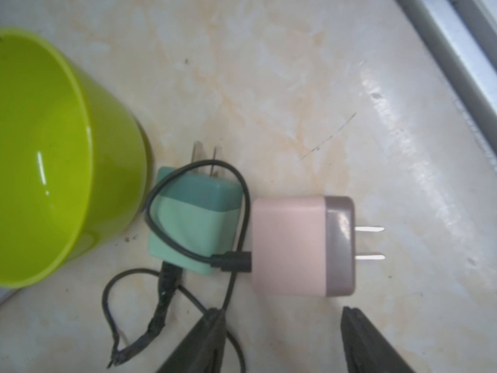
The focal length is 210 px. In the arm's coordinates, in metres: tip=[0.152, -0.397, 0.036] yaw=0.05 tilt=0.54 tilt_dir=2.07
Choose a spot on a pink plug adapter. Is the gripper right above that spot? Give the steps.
Pink plug adapter: pixel (302, 245)
Going straight down, the gripper lands at: (287, 287)
Offset right in the image ~ 0.011 m
Offset up in the image ~ 0.028 m
Image right, in the arm's axes = (cos(yaw), sin(yaw)) = (cos(0.05), sin(0.05)) = (0.999, 0.050)
Image up, in the arm's axes = (-sin(yaw), cos(yaw)) = (-0.050, 0.999)
Move = offset right * image right + offset up * image up = 0.011 * (0.999, 0.050) + 0.028 * (-0.050, 0.999) = (0.010, 0.029) m
Goal = tip + move = (0.152, -0.397) + (0.010, 0.029) = (0.162, -0.368) m
Length of the move = sqrt(0.010**2 + 0.029**2) = 0.031 m
Lined up (within 0.02 m)? 0.031 >= 0.02, so no
